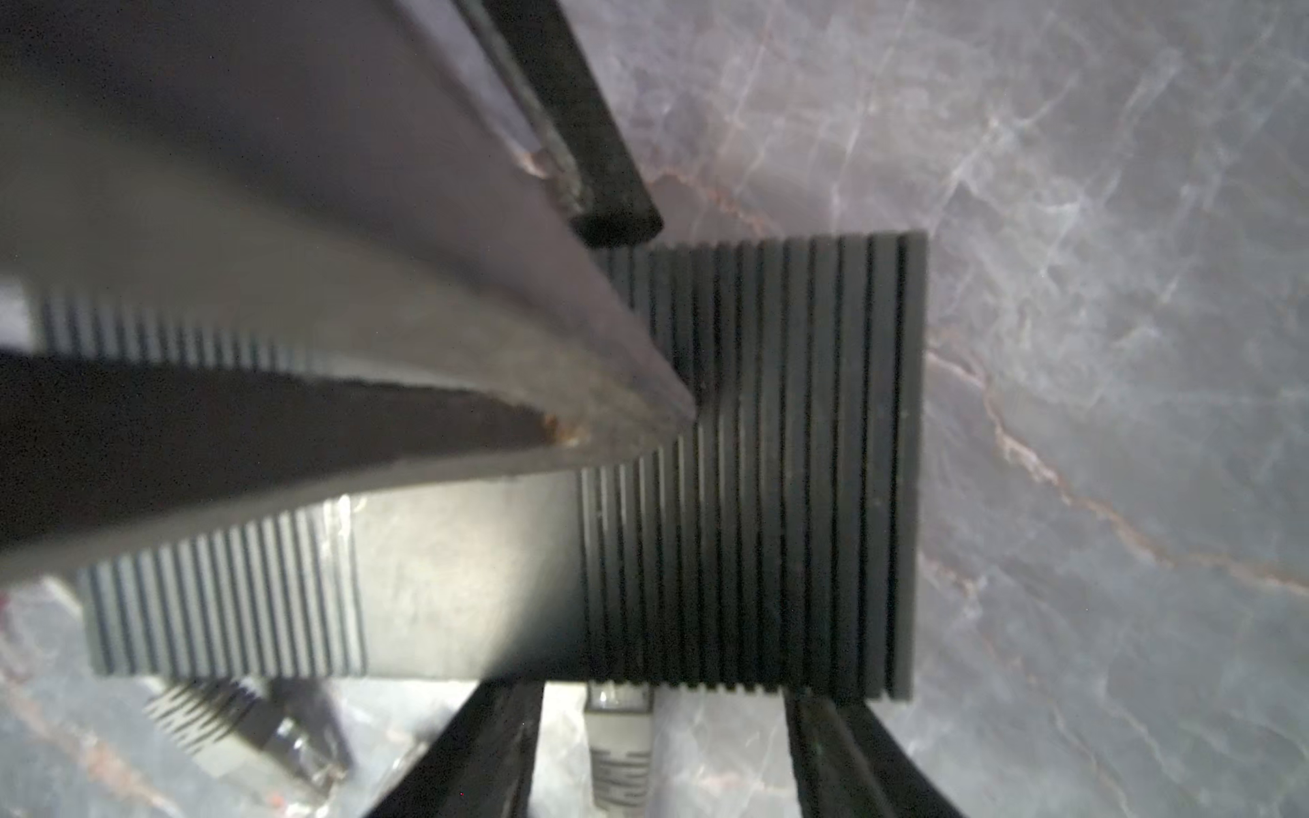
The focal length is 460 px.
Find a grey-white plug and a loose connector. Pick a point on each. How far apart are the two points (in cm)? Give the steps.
Grey-white plug: pixel (619, 744), depth: about 8.4 cm
Loose connector: pixel (241, 730), depth: about 10.7 cm
Offset across the image: about 9.1 cm
Depth offset = 10.7 - 8.4 = 2.3 cm
Distance = sqrt(offset across the image^2 + depth offset^2) = sqrt(9.1^2 + 2.3^2) = 9.4 cm
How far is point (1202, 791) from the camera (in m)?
0.096
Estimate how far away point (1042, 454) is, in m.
0.090
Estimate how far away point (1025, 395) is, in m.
0.089
